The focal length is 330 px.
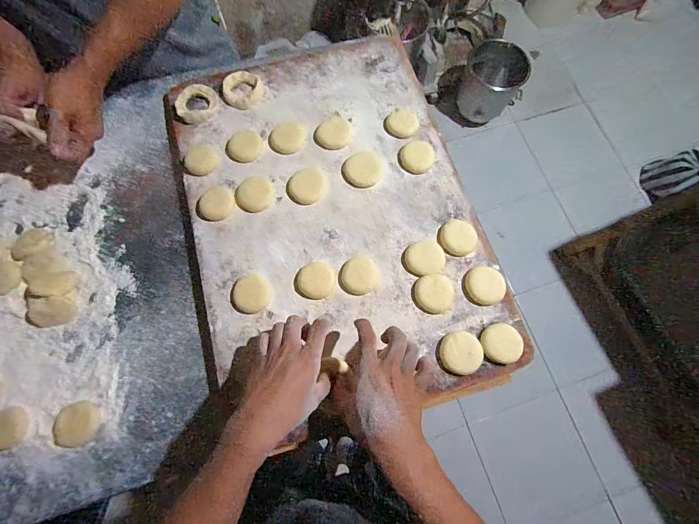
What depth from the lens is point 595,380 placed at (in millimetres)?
1350

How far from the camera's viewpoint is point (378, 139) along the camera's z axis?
0.55 meters

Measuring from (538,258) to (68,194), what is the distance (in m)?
1.67

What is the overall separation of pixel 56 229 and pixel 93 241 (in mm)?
63

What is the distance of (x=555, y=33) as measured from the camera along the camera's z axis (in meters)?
1.94

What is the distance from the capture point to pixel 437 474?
35.3 cm

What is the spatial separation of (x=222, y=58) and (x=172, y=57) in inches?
5.16

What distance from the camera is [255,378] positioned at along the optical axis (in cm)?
37.4

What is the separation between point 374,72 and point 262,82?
0.20 metres

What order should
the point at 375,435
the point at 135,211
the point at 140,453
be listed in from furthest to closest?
the point at 135,211 → the point at 140,453 → the point at 375,435

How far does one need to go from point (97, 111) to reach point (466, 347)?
680 millimetres

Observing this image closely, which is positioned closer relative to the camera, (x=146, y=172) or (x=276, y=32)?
(x=146, y=172)

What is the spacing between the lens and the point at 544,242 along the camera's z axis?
1.51 meters

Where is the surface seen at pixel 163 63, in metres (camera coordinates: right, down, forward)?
(-0.330, -0.350, 0.587)

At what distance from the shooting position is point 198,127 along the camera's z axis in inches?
21.68

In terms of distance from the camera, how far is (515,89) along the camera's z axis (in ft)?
4.88

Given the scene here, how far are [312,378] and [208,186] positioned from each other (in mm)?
341

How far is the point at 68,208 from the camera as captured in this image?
534 millimetres

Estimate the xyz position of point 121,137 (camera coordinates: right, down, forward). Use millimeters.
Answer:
(-380, -207, 552)

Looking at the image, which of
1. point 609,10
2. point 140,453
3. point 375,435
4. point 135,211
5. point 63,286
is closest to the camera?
point 375,435

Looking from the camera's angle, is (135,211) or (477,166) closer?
(135,211)

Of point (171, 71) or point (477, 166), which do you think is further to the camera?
point (477, 166)

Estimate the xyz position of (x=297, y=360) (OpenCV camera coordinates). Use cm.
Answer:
(-5.8, 10.8, 36.6)
